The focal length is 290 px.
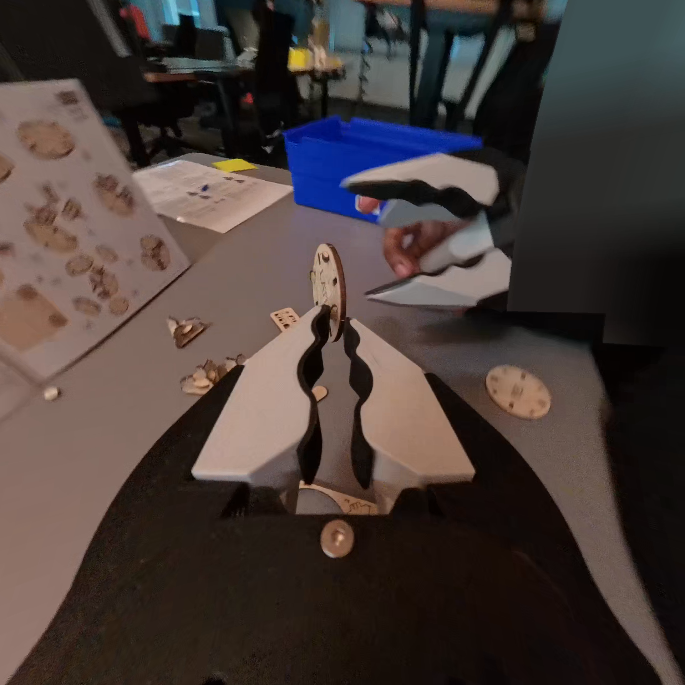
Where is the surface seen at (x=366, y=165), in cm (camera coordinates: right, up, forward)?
(3.4, 25.3, 41.0)

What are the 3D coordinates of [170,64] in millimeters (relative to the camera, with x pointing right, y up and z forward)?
(-1155, 1866, 1929)

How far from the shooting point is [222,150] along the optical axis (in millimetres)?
2605

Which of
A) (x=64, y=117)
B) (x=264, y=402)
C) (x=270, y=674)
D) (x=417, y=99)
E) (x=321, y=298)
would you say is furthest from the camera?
(x=417, y=99)

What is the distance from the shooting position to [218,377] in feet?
0.781

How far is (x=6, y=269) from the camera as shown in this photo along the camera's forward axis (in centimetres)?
20.3

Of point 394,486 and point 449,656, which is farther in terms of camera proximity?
point 394,486

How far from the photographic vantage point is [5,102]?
0.201 metres

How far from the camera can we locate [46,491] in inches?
6.93

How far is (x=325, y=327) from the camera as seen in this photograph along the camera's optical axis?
118mm

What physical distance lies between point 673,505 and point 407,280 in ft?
0.668

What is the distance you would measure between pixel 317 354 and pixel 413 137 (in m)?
0.597

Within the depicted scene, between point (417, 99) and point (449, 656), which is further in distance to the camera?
point (417, 99)

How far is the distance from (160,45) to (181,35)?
0.306 m

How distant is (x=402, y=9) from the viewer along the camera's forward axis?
1.183 m

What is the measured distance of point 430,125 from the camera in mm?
1915

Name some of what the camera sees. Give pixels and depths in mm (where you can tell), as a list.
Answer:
- round wooden disc [328, 282]: 143 mm
- grey table [240, 278]: 341 mm
- picture sheet [74, 222]: 238 mm
- blue bin [370, 163]

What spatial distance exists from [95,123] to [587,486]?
48.7 centimetres
